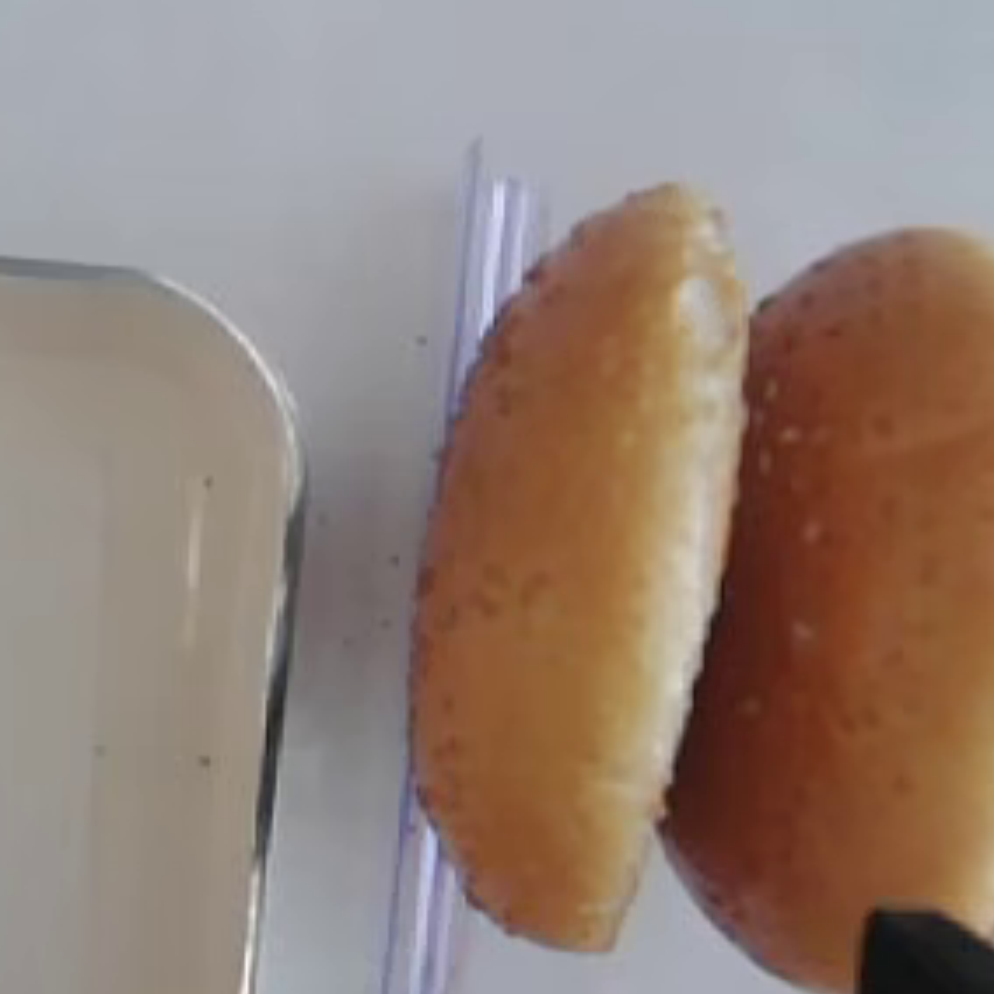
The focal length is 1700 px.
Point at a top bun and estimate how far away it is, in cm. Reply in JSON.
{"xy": [572, 561], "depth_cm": 17.0}
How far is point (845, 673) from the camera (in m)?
0.176
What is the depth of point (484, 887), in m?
0.194
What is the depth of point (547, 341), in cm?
18.2
